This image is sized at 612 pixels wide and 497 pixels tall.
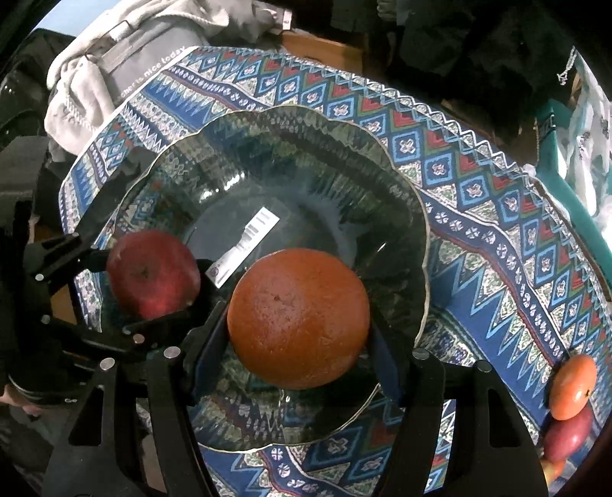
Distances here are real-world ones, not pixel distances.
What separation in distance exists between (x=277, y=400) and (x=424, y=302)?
11.7 centimetres

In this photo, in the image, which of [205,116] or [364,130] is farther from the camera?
[205,116]

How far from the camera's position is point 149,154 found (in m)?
0.246

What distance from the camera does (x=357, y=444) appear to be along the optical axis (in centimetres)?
10.2

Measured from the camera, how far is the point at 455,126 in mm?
162

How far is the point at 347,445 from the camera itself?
0.102 m

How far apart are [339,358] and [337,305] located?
0.070ft

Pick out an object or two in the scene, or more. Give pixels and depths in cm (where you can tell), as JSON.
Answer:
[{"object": "clear glass bowl", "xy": [382, 183]}, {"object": "cloth", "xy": [497, 249], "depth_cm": 11.6}, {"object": "apple", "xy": [152, 273], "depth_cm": 13.4}, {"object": "persimmon", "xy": [572, 386]}, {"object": "red fruit", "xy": [564, 434]}]

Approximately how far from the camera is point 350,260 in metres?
0.156

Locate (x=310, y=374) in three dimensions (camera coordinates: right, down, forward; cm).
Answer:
(0.5, 4.9, 8.2)

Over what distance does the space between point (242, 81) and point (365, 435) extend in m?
0.365

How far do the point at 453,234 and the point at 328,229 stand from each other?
0.093m

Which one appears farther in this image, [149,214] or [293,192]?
[149,214]

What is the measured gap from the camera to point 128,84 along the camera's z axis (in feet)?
0.954

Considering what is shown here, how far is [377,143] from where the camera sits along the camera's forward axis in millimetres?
133

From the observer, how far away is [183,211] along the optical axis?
0.216 m

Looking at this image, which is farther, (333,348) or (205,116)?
(205,116)

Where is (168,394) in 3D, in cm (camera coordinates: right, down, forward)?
(-3.7, 4.2, 5.1)
